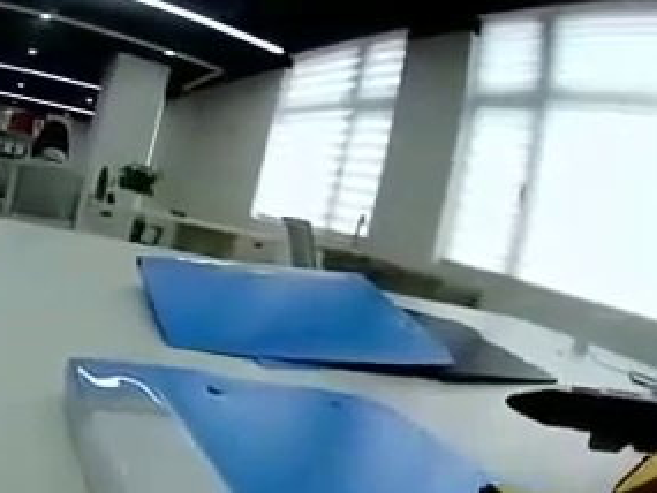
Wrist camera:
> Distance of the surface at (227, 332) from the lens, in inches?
16.5 inches.
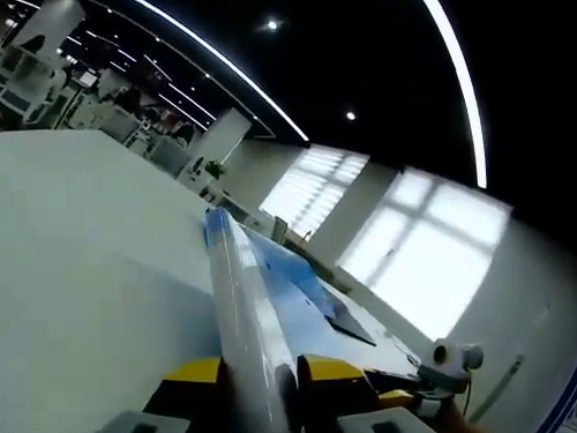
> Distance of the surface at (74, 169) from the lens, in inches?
9.5 inches.
